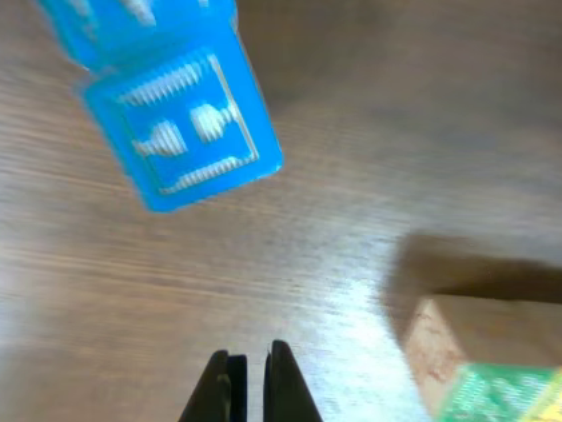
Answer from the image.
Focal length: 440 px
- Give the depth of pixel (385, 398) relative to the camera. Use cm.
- About 16.4 cm.
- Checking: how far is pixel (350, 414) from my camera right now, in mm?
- It's about 167 mm away.
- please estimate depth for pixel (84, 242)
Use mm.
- I'd estimate 115 mm.
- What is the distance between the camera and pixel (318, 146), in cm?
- Looks like 10.8 cm.
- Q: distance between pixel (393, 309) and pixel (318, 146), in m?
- Best guess: 0.062 m.
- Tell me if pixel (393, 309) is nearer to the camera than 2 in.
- no
